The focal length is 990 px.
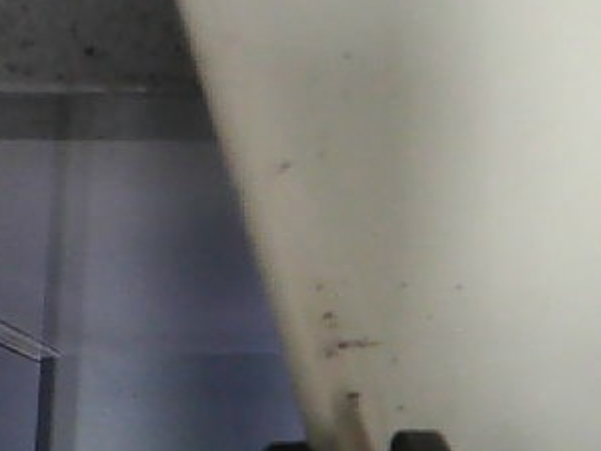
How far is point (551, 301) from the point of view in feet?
0.509

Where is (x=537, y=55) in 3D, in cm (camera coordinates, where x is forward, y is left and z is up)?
(16.5, -4.0, 2.8)

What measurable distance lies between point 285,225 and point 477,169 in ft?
0.109

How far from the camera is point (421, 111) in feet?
0.524

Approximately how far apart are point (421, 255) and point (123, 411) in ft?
2.759

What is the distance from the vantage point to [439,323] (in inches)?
5.96

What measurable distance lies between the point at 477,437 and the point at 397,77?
0.192 feet

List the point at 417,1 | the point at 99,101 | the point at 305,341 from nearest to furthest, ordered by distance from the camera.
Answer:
the point at 305,341 → the point at 417,1 → the point at 99,101

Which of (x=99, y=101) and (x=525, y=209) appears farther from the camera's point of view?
(x=99, y=101)

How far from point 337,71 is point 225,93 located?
1.8cm

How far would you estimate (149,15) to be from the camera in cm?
28.3

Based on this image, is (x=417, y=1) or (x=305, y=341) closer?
(x=305, y=341)

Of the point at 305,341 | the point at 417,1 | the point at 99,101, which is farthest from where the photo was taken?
the point at 99,101

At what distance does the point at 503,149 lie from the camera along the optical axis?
0.160 m

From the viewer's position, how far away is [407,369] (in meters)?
0.148

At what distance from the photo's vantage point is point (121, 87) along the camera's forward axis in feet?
0.916

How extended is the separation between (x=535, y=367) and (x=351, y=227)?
36 millimetres

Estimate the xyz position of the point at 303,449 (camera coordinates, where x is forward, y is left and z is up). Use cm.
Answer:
(10.9, 0.0, -2.5)

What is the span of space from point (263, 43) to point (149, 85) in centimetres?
12.5

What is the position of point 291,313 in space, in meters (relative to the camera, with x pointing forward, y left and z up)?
(0.145, 0.001, -0.013)

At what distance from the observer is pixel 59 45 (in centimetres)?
28.1

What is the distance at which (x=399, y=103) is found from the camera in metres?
0.160
